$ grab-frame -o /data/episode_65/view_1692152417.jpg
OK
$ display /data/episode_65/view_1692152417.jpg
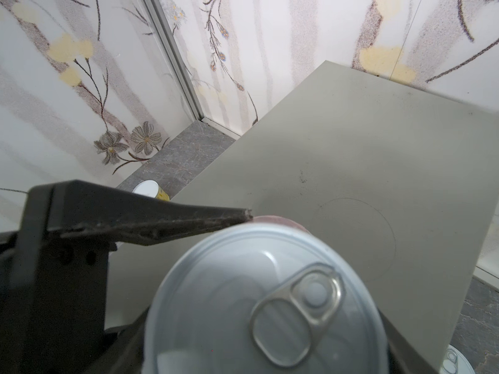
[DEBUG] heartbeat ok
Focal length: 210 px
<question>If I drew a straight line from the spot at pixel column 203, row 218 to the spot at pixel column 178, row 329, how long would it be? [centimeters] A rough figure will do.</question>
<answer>4</answer>
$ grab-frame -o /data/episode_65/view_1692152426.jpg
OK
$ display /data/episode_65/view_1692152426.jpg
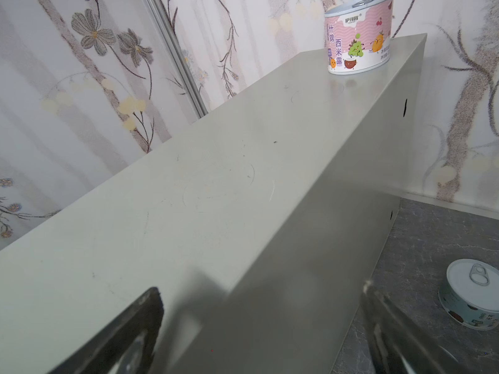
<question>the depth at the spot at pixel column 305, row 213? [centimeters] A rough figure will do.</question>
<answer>14</answer>
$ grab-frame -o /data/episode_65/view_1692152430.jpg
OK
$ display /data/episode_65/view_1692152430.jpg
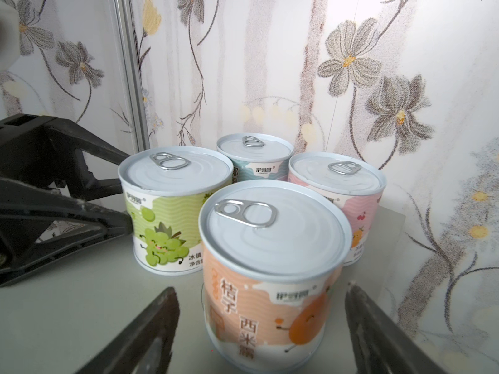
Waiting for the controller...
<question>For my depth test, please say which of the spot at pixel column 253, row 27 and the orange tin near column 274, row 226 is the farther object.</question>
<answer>spot at pixel column 253, row 27</answer>
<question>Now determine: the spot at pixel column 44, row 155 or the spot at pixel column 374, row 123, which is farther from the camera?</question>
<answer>spot at pixel column 374, row 123</answer>
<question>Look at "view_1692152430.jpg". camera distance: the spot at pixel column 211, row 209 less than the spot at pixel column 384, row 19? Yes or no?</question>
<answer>yes</answer>
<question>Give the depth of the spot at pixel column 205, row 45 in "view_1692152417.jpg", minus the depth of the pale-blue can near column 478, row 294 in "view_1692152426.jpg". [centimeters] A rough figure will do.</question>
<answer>27</answer>
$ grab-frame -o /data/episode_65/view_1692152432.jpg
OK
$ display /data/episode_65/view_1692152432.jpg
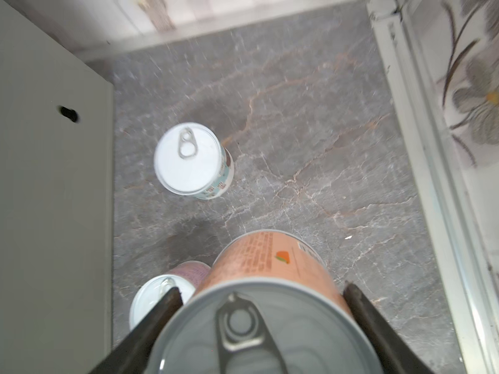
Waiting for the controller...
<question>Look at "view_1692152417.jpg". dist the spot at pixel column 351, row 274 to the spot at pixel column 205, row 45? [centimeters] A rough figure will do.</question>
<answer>64</answer>
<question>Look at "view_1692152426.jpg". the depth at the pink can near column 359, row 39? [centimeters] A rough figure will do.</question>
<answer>23</answer>
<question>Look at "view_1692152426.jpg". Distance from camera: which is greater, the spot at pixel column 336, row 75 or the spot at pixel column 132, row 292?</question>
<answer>spot at pixel column 336, row 75</answer>
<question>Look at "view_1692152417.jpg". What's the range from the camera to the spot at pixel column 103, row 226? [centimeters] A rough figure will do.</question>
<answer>9</answer>
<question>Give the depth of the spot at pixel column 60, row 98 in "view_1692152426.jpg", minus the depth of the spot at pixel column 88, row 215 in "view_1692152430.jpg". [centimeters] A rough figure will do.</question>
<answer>46</answer>
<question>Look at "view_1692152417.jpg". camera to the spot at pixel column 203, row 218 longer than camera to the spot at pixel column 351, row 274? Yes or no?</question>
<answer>yes</answer>
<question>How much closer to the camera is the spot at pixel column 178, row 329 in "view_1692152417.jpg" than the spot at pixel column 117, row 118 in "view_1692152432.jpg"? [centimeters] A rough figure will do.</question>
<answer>25</answer>
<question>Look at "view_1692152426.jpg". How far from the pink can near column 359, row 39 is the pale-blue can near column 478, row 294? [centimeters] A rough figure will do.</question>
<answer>37</answer>
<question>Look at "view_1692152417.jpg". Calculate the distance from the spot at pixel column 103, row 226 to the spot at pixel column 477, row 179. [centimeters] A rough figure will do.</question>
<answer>25</answer>
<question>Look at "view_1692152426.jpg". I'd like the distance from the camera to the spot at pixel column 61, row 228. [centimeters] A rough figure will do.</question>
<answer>20</answer>
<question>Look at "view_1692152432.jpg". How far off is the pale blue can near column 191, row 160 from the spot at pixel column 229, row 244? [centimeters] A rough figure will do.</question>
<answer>11</answer>
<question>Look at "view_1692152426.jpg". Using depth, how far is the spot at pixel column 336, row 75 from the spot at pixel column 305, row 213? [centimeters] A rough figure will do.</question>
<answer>21</answer>
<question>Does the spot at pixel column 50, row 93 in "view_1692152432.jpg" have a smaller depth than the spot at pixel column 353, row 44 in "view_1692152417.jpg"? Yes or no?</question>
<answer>yes</answer>
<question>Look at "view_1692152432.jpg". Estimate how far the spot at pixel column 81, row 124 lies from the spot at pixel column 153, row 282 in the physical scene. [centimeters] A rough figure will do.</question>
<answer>20</answer>
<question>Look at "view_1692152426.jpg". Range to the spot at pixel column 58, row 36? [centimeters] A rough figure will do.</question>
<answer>56</answer>
